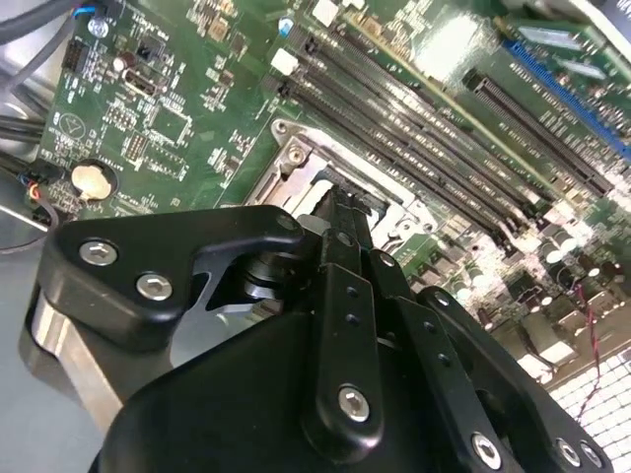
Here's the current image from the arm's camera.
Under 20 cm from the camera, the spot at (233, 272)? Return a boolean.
true
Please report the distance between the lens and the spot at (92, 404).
about 6.6 cm
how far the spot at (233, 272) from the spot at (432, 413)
about 6.1 cm
